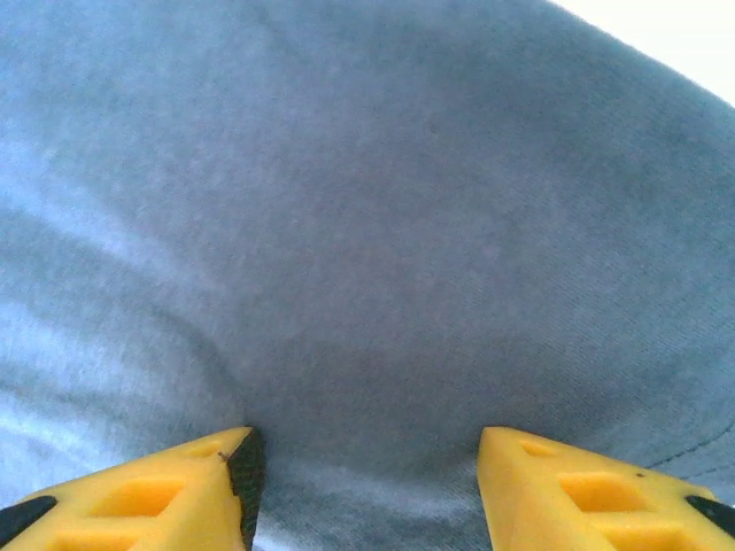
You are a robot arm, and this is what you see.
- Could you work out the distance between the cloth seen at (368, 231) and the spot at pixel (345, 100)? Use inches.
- 0.9 inches
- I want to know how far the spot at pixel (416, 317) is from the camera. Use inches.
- 3.4 inches
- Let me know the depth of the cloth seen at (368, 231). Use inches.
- 3.2 inches
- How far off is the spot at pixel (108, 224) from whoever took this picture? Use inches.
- 3.3 inches
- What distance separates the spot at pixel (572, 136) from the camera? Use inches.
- 2.9 inches
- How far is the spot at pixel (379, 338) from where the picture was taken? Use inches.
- 3.5 inches
